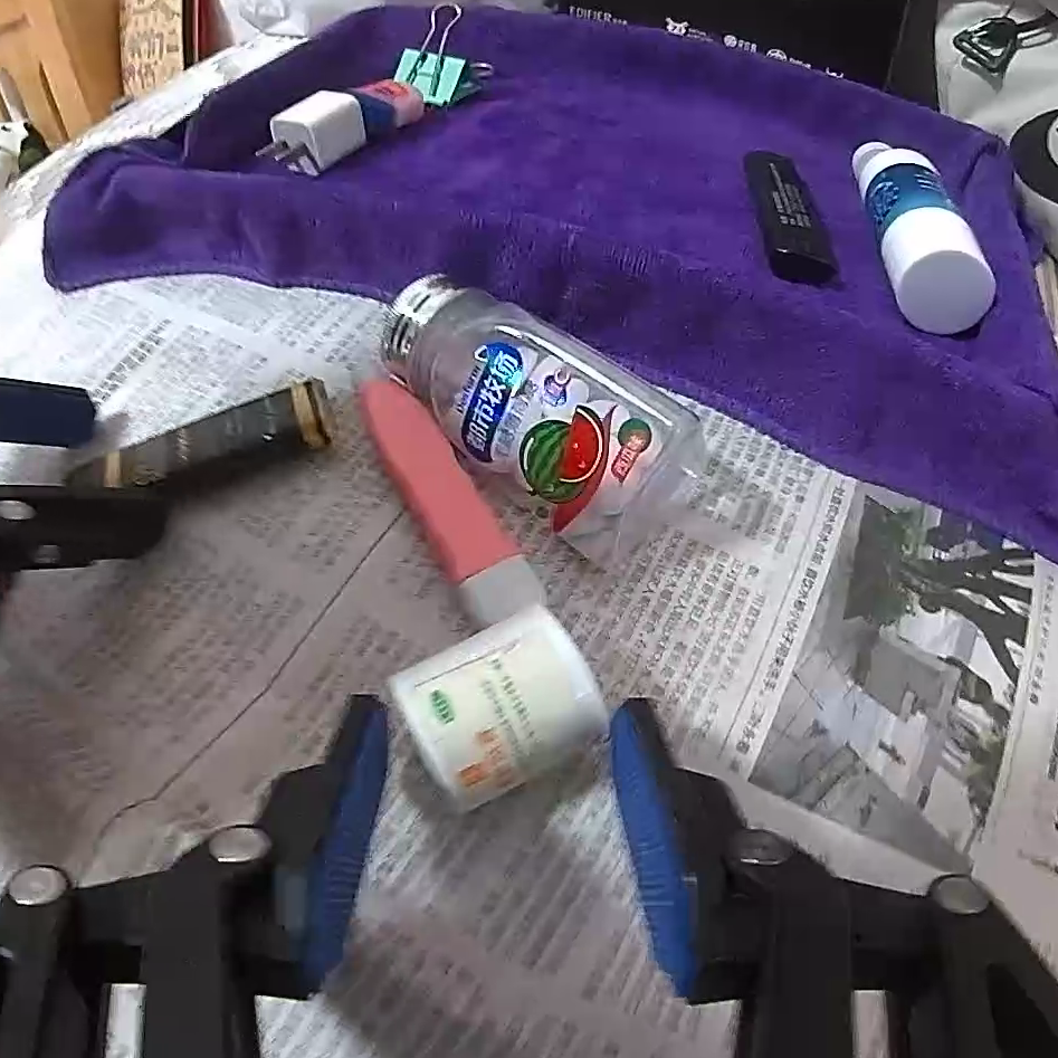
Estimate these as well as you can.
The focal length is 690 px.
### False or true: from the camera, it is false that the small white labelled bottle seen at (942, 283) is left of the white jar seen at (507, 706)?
true

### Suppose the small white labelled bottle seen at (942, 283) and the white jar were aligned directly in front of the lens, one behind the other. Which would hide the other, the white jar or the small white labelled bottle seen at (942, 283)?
the white jar

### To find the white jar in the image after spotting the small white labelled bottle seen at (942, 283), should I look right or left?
left

